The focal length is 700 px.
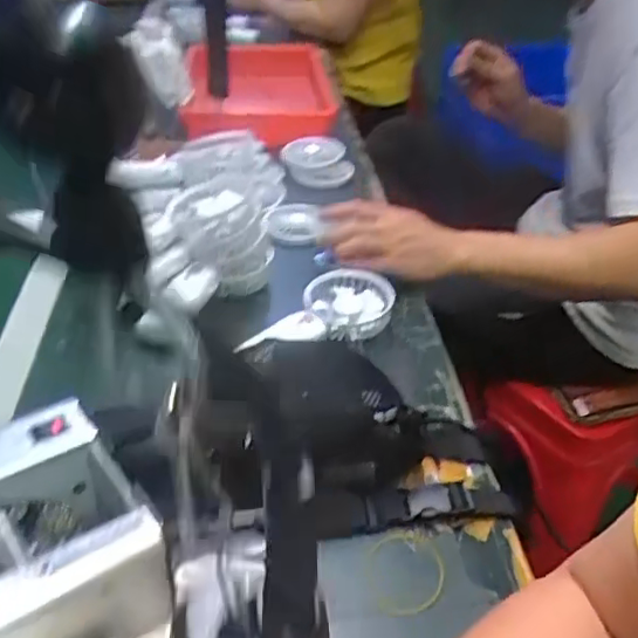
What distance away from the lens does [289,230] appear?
0.832 metres

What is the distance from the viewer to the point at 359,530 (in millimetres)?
517

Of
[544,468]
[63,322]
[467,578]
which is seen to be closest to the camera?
[467,578]

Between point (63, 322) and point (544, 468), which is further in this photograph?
point (544, 468)

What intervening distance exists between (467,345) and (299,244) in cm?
27.2

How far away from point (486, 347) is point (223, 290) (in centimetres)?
39.2

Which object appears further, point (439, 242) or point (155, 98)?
point (155, 98)

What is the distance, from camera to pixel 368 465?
526 millimetres

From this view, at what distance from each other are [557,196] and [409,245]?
0.357 metres

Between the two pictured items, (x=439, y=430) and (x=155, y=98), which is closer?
(x=439, y=430)

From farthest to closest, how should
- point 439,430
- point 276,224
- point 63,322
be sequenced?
point 276,224, point 63,322, point 439,430

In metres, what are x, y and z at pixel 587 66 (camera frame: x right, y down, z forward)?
(0.299, -0.282, 0.778)

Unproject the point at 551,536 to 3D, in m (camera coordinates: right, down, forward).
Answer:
(0.299, 0.280, 0.898)

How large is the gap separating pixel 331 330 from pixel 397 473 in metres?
0.179

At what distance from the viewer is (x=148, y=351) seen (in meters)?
0.690

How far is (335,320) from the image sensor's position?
0.677 m

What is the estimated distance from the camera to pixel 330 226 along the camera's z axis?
76.0 cm

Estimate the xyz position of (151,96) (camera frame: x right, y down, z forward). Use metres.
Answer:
(-0.237, -0.315, 0.985)

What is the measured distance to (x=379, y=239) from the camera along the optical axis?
2.425 feet

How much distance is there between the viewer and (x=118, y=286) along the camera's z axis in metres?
0.661

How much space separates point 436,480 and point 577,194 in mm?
484

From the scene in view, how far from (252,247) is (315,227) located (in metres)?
0.145

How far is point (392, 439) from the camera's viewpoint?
1.723 ft
